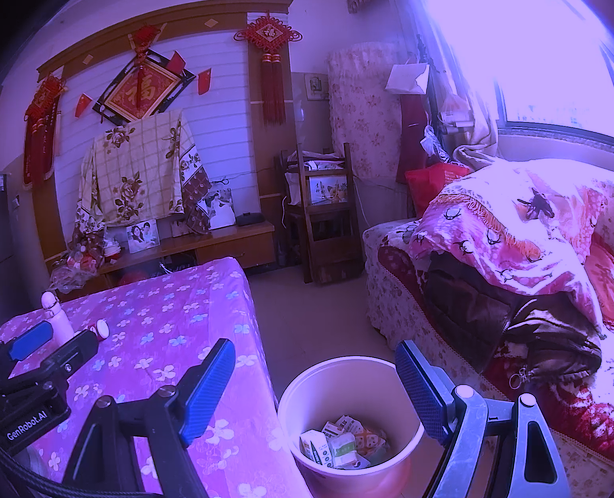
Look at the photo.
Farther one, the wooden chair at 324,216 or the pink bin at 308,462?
the wooden chair
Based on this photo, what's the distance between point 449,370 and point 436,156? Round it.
103cm
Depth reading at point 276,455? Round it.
21cm
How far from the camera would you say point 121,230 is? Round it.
144cm
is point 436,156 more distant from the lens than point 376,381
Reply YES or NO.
YES
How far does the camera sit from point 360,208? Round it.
164cm
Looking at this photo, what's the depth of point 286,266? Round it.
198cm
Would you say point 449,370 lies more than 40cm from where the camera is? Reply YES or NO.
YES
